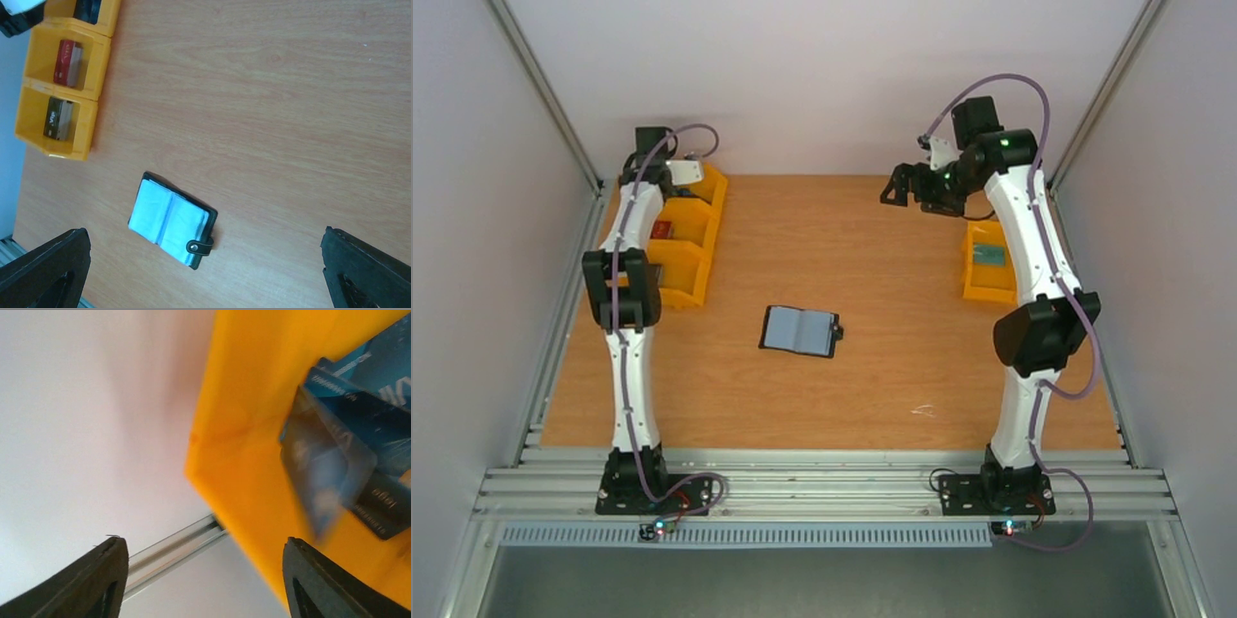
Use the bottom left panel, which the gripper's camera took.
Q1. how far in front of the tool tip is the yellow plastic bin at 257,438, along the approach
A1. 9.0 cm

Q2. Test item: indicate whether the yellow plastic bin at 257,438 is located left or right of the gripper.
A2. right

